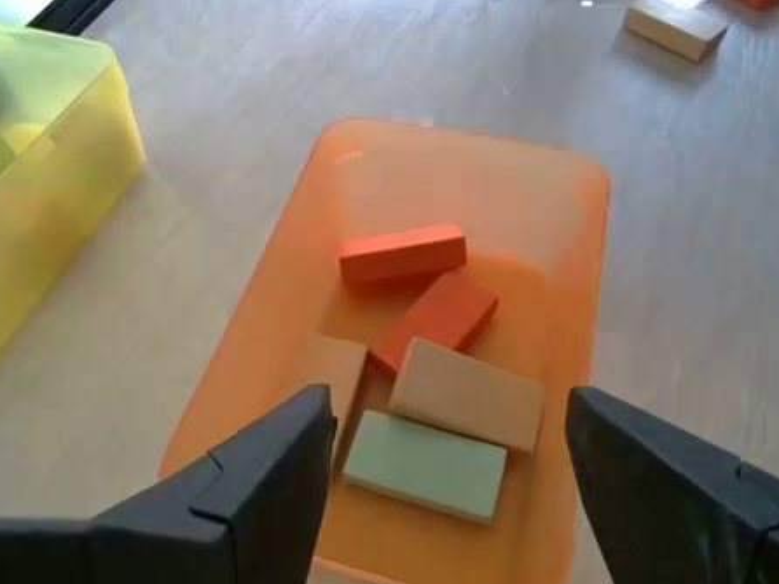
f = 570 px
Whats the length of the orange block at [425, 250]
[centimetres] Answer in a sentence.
At full length, the orange block at [425, 250] measures close to 5.9 cm.

